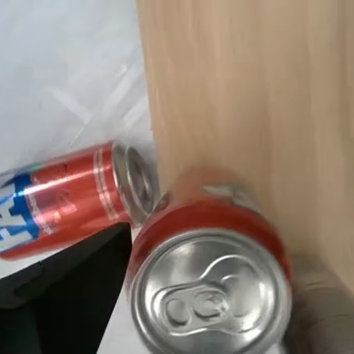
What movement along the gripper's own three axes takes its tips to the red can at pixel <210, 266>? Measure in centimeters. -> I'd say 1.1 cm left, 0.8 cm down and 0.6 cm back.
